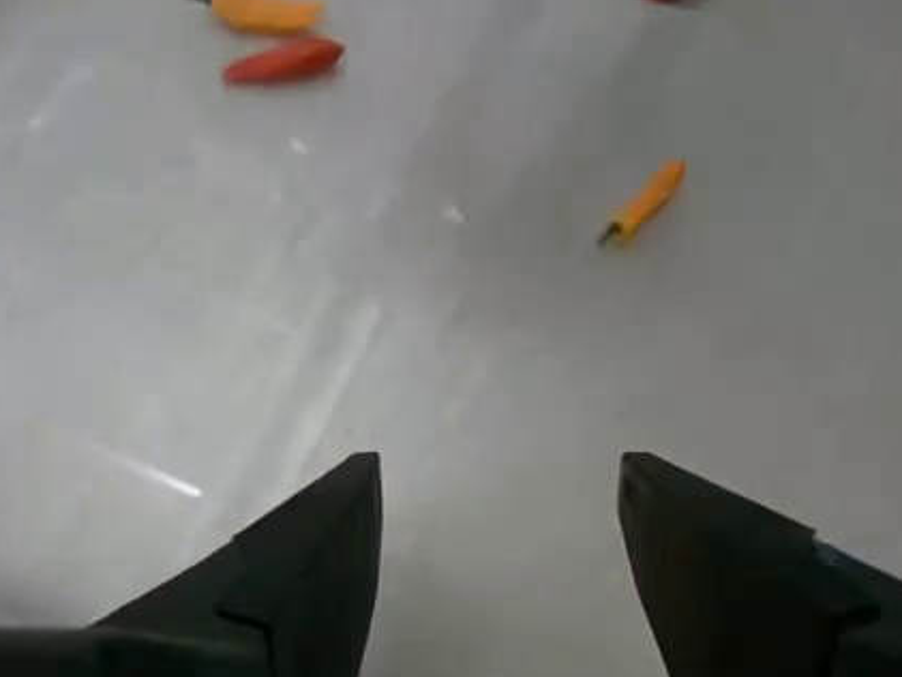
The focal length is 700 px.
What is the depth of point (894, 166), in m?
0.37
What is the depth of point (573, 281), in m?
0.33
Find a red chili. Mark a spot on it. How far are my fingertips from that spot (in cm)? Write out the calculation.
Where the fingertips would meet: pixel (504, 497), depth ~ 11.0 cm
Red chili: pixel (303, 56), depth ~ 33.7 cm
Ahead = object depth - fingertip depth = 33.7 - 11.0 = 22.7 cm
Right of the fingertips ~ -7.7 cm
Down from the fingertips ~ -17.4 cm
Total distance = sqrt(ahead**2 + right**2 + down**2) = sqrt(22.7**2 + (-7.7)**2 + (-17.4)**2) = 29.6 cm
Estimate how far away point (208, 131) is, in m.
0.33
